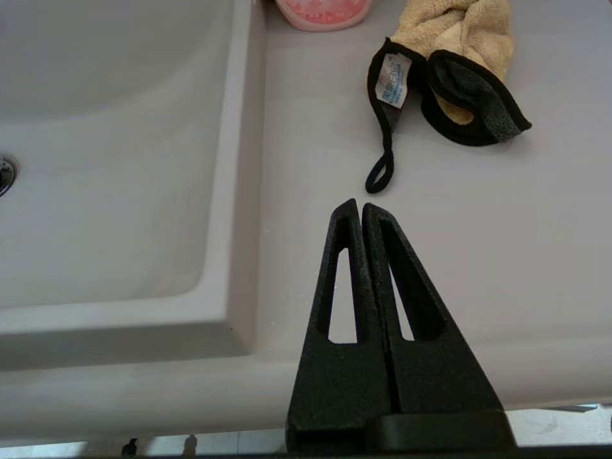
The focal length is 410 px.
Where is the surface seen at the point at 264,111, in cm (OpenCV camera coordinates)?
(-3.7, -10.6, 37.5)

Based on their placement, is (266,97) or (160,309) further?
(266,97)

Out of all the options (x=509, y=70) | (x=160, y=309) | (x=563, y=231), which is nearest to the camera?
(x=160, y=309)

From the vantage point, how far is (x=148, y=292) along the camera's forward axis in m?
0.31

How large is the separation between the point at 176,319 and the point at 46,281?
0.18m

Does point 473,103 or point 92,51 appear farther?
point 92,51

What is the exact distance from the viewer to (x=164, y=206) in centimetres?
35.5

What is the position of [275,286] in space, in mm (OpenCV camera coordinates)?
(-21, 39, 287)

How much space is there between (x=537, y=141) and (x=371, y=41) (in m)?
0.19

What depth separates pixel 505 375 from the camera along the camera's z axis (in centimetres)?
24.3

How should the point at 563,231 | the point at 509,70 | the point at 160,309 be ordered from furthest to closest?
the point at 509,70, the point at 563,231, the point at 160,309

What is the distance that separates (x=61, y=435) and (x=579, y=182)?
0.40 meters

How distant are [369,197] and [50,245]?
0.27 meters

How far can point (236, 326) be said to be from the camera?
0.24 m

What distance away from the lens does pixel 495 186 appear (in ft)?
1.02

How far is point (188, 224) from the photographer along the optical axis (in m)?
0.34

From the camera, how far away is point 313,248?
0.979ft

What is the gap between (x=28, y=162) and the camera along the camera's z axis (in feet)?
1.46

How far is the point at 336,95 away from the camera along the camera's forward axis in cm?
37.6

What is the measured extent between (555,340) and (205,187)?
27.8 centimetres

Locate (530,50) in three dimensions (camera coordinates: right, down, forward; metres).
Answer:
(0.222, -0.178, 0.391)

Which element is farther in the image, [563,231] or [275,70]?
[275,70]

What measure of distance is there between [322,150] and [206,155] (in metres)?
0.10
